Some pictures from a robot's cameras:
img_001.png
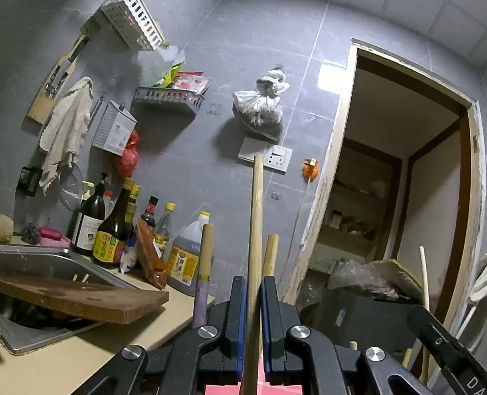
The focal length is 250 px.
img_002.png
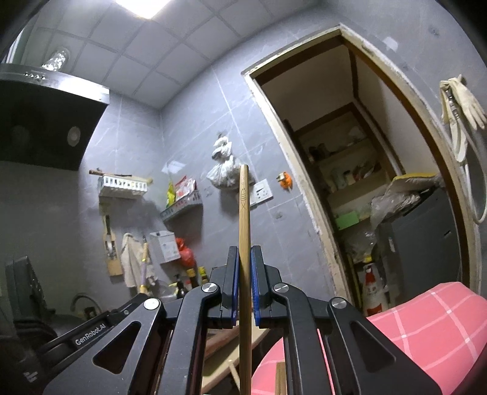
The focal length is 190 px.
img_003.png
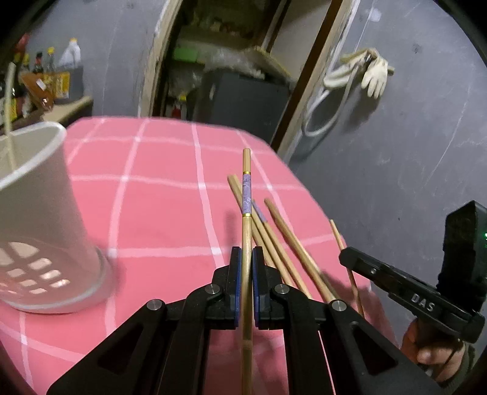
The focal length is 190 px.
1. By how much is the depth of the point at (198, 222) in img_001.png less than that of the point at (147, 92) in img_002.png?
41.3 centimetres
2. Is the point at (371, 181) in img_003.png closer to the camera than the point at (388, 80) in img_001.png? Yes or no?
yes
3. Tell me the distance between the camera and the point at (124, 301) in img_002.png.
roughly 61.8 centimetres
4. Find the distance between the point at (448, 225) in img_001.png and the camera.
roughly 104.7 centimetres
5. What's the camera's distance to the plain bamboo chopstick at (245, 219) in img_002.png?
roughly 12.8 centimetres
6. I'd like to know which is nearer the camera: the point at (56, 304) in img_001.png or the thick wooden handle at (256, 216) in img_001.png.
the thick wooden handle at (256, 216) in img_001.png
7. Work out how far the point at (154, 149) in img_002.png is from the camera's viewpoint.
roughly 116.0 centimetres
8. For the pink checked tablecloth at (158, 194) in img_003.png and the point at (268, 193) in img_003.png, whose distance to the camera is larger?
the point at (268, 193) in img_003.png
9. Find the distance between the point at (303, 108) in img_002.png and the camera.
roughly 176.7 centimetres
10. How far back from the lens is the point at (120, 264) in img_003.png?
roughly 13.7 centimetres
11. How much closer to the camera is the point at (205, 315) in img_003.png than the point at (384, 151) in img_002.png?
138.1 centimetres
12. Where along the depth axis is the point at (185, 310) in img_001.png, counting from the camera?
roughly 53.7 centimetres
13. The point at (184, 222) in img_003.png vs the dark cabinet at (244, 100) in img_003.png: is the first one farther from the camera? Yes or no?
no
